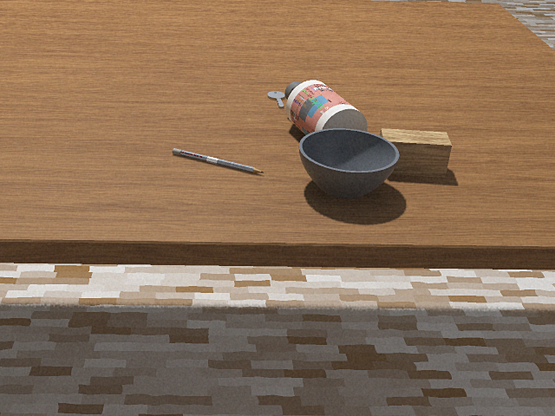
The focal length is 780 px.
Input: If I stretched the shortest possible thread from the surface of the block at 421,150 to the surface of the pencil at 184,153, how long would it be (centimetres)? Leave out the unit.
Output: 14.1
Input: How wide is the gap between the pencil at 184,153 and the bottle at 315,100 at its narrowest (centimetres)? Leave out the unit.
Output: 8.4
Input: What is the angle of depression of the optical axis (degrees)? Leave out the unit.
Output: 30
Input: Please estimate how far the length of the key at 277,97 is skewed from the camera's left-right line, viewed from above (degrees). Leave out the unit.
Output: 71
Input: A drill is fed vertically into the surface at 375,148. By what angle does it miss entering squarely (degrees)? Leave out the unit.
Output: 69
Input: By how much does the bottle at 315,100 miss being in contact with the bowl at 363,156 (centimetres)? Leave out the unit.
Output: 1.5
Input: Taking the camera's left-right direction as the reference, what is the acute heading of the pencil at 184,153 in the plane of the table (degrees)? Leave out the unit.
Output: 21
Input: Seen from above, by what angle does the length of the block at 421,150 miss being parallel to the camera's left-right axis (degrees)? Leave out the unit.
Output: 1
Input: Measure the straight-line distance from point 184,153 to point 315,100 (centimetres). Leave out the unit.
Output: 17.9
